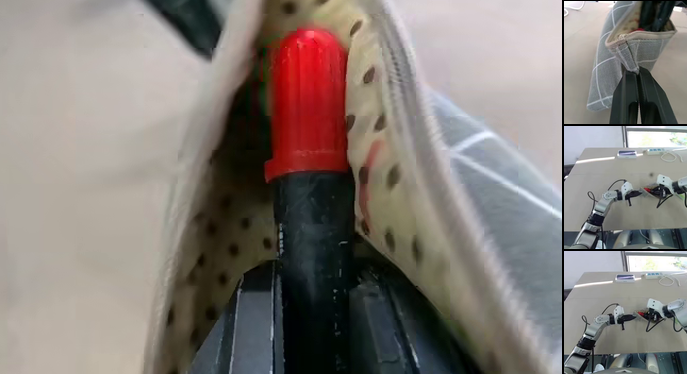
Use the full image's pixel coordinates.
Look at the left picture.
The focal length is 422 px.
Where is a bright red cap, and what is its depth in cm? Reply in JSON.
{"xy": [308, 97], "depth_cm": 8.8}
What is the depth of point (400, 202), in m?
0.077
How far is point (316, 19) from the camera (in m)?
0.094
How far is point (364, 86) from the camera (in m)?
0.085
